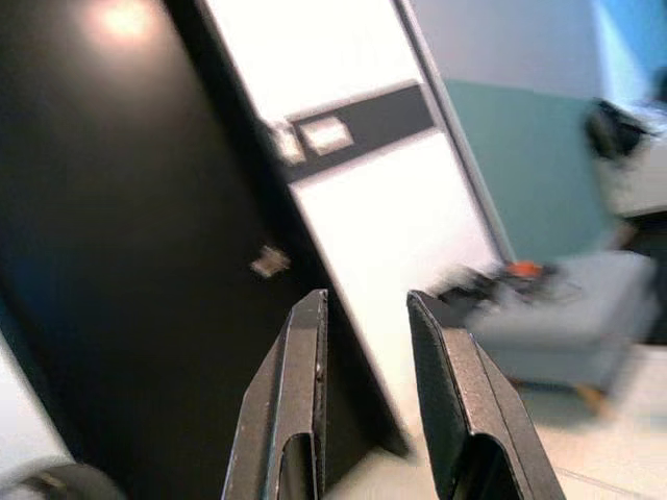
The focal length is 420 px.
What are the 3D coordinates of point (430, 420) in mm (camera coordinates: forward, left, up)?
(81, -19, -35)

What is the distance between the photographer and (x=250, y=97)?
1.177 m

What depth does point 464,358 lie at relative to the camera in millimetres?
81

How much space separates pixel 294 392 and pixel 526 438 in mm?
39

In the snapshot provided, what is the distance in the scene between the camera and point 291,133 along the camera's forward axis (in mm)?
1216

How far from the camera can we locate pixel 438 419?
0.078 metres

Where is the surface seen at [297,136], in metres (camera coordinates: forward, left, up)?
(1.220, 0.097, 0.305)

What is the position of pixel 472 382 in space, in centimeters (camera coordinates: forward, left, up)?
(7.6, -2.6, -2.5)

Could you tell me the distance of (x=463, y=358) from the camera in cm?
8.1

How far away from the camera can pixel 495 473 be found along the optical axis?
0.217ft

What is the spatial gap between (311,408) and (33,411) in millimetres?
1019

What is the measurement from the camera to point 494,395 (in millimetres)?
73

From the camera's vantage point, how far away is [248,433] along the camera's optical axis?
68mm

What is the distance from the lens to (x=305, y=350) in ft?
0.277
